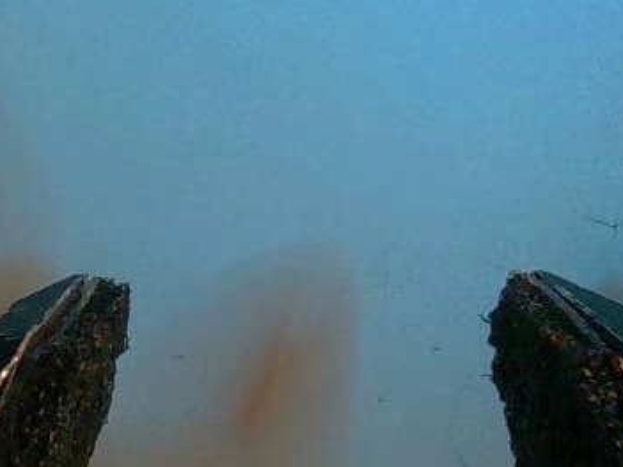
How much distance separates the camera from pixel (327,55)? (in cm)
About 13.4 centimeters
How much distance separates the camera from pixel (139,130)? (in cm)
About 11.8 centimeters
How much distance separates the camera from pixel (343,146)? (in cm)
About 14.3 centimeters
